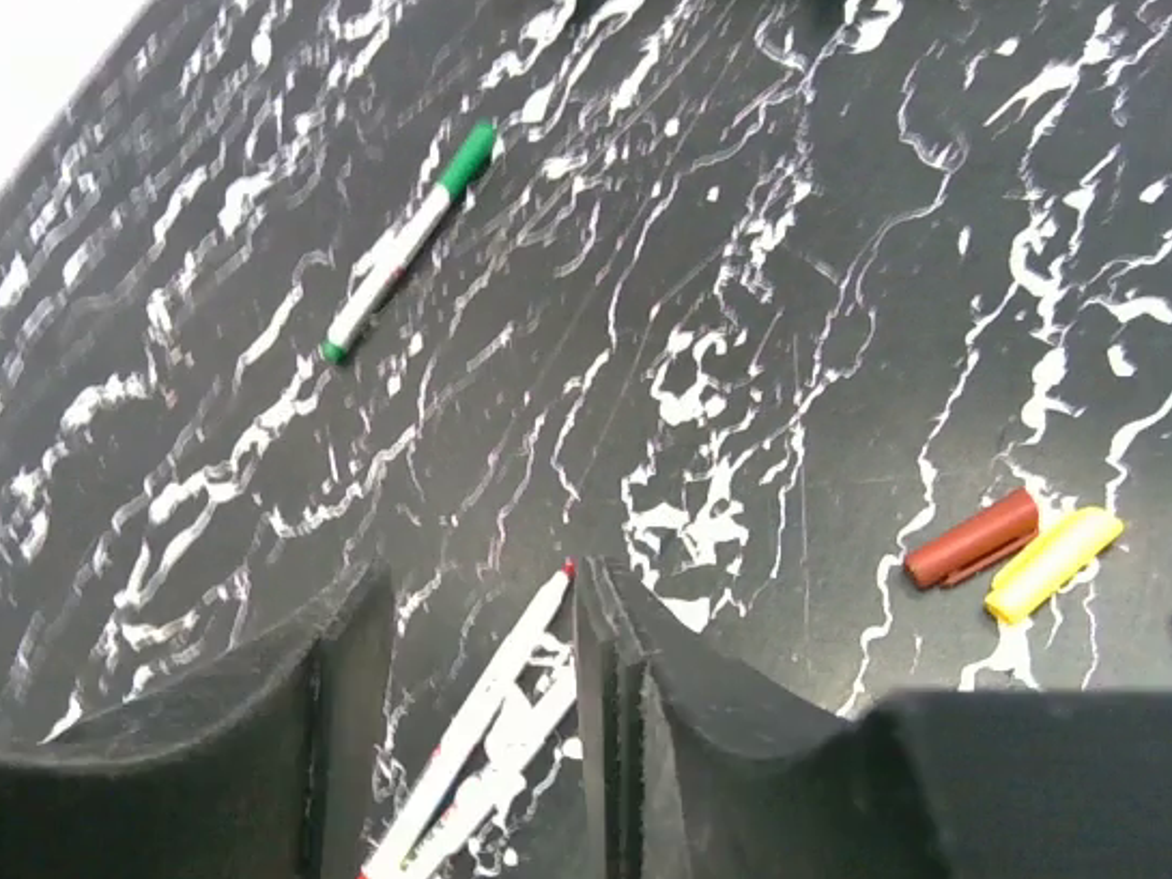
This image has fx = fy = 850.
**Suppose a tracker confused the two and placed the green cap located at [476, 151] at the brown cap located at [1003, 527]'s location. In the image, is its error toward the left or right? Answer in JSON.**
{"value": "right"}

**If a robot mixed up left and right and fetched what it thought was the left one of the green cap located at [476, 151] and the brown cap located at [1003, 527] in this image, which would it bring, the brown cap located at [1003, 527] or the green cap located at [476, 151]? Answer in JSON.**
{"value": "the brown cap"}

